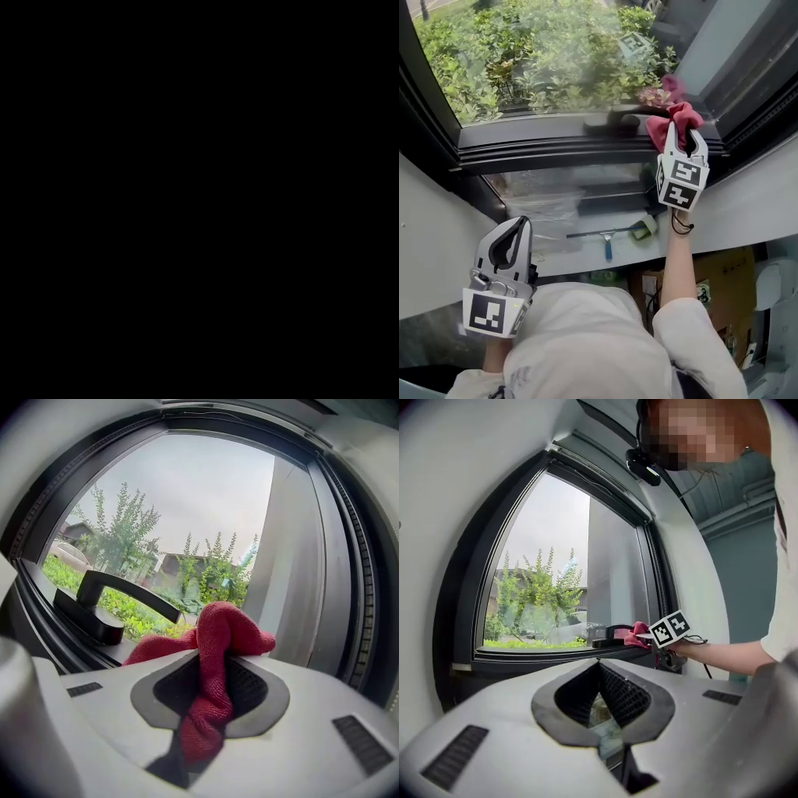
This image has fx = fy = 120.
Input: Checking: how far is the point at x=127, y=589 from my camera right now (millimeters)? Answer in JSON.
Output: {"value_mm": 102}
Input: Less than 200 mm between the lens and the point at x=146, y=668? Answer in JSON.
Output: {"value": true}
Input: What is the distance between the camera and the point at x=201, y=700 (millimeters)? Answer in JSON.
Output: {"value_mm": 82}
Input: From where this photo was taken, how far away is the point at x=218, y=687 (millimeters)? Answer in JSON.
Output: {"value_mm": 80}
Input: how far away is the point at x=130, y=627 from the camera in this shot
Report lengths in millimeters. Answer in JSON.
Output: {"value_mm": 477}
